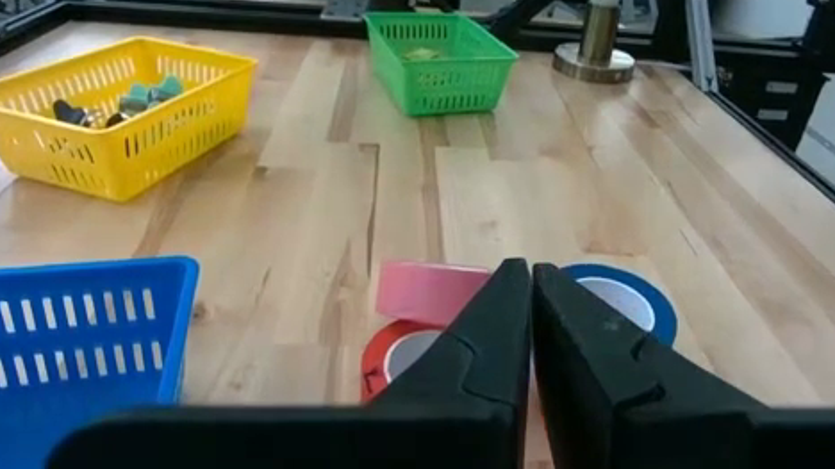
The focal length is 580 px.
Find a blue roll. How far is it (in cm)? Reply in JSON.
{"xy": [634, 296], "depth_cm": 25.1}
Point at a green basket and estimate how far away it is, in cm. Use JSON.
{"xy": [450, 82], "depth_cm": 52.7}
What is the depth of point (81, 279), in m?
0.229
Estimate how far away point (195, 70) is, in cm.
46.8
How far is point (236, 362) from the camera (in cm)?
26.3
